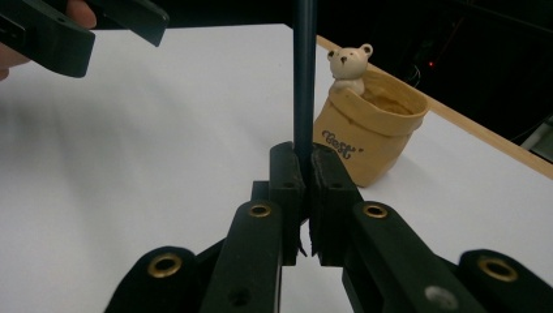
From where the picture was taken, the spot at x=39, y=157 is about 21.2 centimeters away.
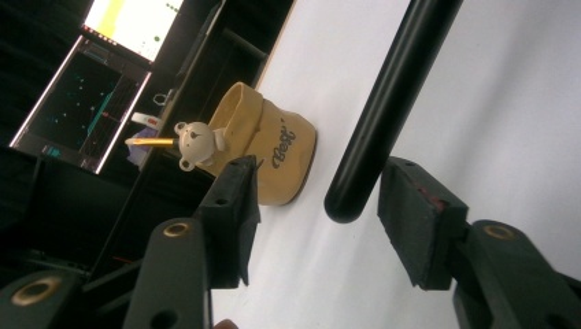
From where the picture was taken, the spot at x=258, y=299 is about 23.2 centimeters away.
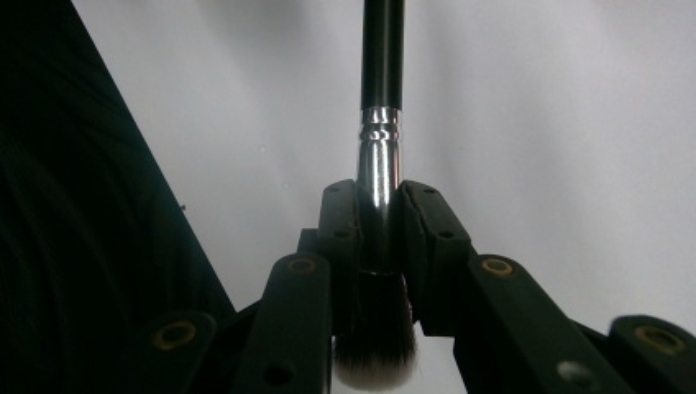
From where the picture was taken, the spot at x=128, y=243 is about 25.3 centimeters away.
